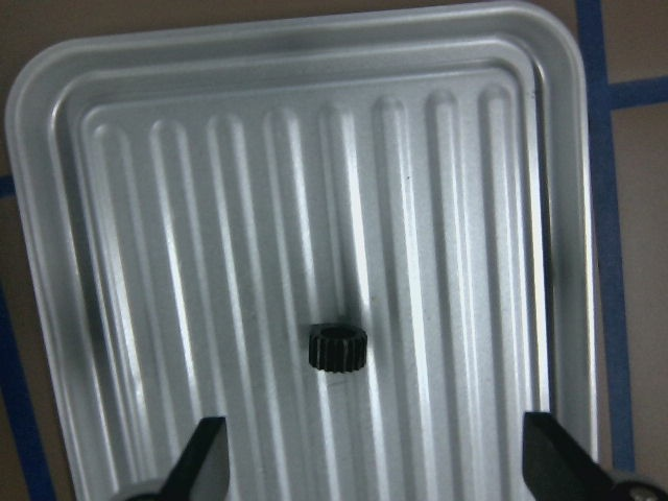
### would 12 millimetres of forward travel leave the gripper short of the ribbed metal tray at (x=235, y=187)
Yes.

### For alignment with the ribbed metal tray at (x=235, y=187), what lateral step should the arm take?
Left: 4.9 centimetres.

